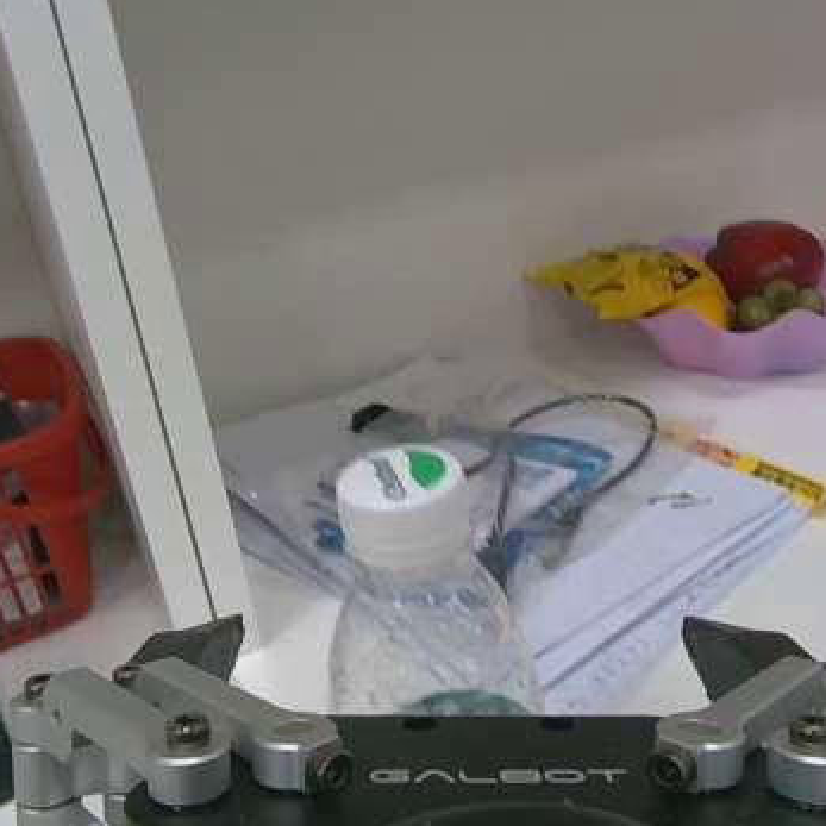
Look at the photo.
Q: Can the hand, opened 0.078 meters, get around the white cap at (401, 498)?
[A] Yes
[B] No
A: [A]
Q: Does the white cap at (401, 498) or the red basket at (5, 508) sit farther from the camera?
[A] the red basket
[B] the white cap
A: [A]
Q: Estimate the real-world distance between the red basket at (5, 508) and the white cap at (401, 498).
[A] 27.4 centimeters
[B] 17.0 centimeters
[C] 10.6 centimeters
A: [A]
